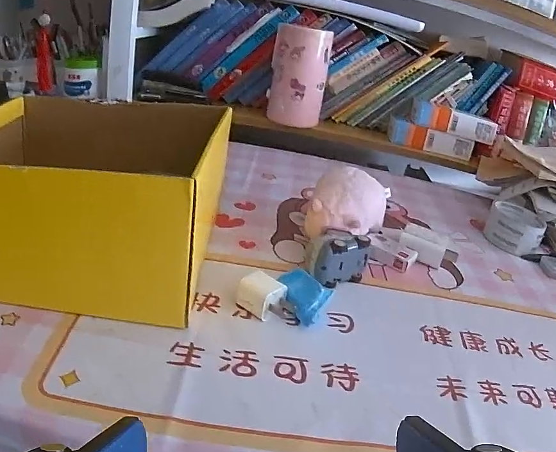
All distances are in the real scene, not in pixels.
Query: how far apart point <347, 341> and point <199, 333>
Round it.
Result: 11cm
Query: From this vantage point, how far off is point <22, 199>? Round it.
Result: 29cm
Query: i need the depth for point <464, 79>
Round it.
Result: 76cm
Query: Length of the straight line joining point <464, 79> and point <22, 199>? Round it.
Result: 72cm
Query: Can you see whether point <78, 133> or point <81, 81> is farther from the camera?
Result: point <81, 81>
Query: Please tell me whether point <199, 333> or point <334, 174> is farther from the camera.
Result: point <334, 174>
Query: Give an estimate of the distance between point <81, 81> and point <78, 133>. Round it.
Result: 39cm
Query: What is the depth value of point <347, 341>? Round it.
Result: 35cm
